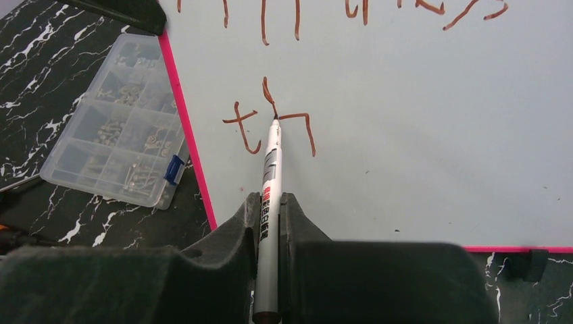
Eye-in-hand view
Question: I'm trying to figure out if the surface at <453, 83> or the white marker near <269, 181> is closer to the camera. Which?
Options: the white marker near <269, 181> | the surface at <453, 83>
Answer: the white marker near <269, 181>

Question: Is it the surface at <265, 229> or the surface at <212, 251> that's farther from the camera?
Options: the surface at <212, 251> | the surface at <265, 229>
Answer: the surface at <265, 229>

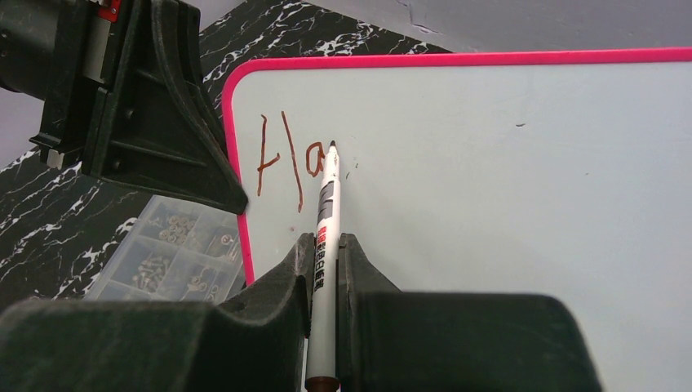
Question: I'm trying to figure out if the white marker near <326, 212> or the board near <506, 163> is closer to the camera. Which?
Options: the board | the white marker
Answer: the white marker

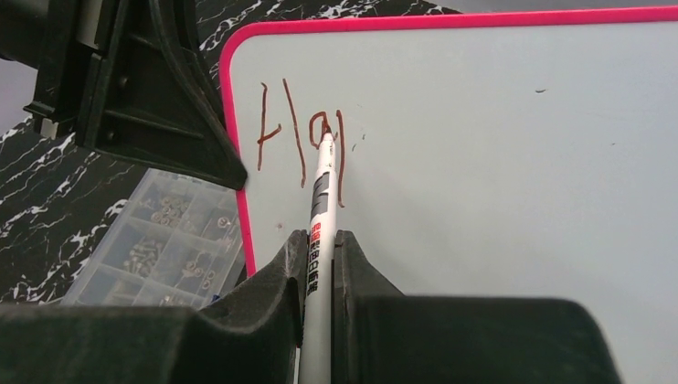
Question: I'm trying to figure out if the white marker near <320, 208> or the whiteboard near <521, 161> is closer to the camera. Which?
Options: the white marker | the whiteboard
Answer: the white marker

